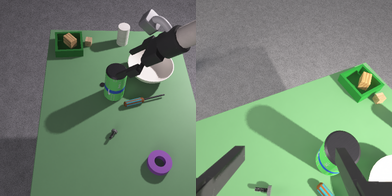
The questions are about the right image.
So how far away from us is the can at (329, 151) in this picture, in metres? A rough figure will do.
Looks like 0.26 m.
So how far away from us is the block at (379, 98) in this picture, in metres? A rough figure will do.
About 0.43 m from the camera.
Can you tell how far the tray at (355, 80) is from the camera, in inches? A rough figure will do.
The camera is 20 in from the tray at (355, 80).
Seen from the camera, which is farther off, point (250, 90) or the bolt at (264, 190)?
Point (250, 90) is the more distant one.
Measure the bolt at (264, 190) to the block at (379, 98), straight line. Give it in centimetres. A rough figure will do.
Roughly 39 cm in a straight line.
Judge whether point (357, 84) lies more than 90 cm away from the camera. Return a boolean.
false
